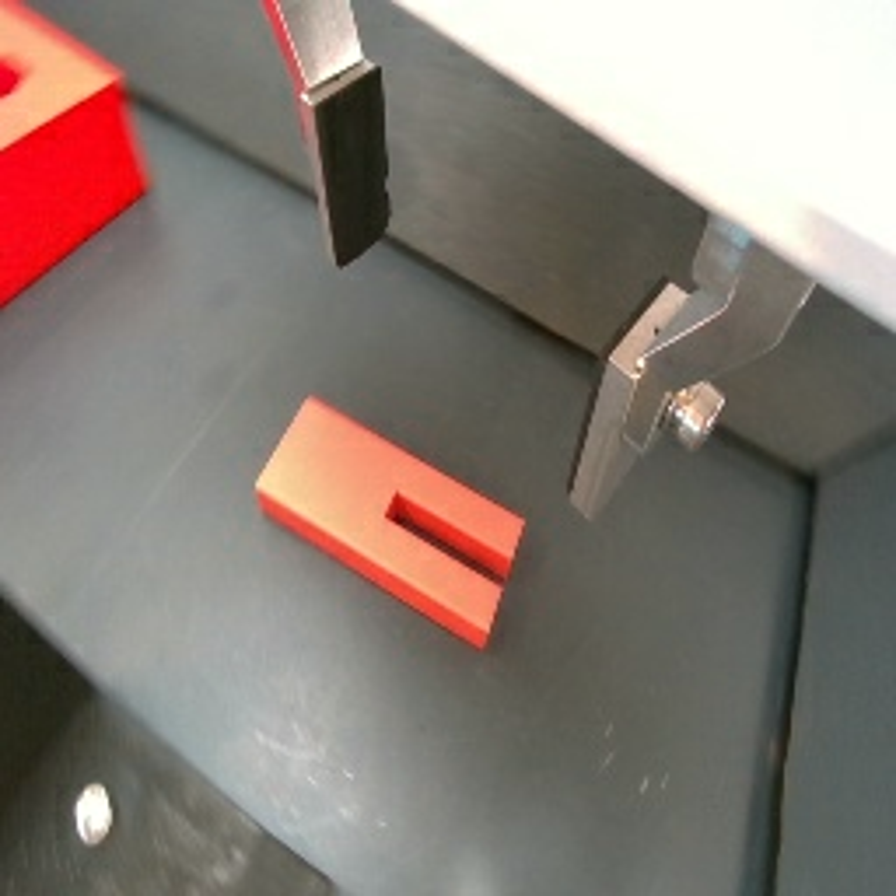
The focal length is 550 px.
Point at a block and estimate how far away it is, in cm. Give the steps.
Pixel: (435, 547)
Edge pixels: (279, 451), (501, 584)
Size in pixels = √((501 - 279)² + (584 - 451)²) = 259 px
True size ≈ 9.9 cm
Distance from the camera = focal length · true size / size in pixels = 550 · 9.9 / 259 = 21.0 cm
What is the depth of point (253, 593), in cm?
21.1
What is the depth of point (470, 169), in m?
0.279
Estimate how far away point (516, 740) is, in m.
0.195
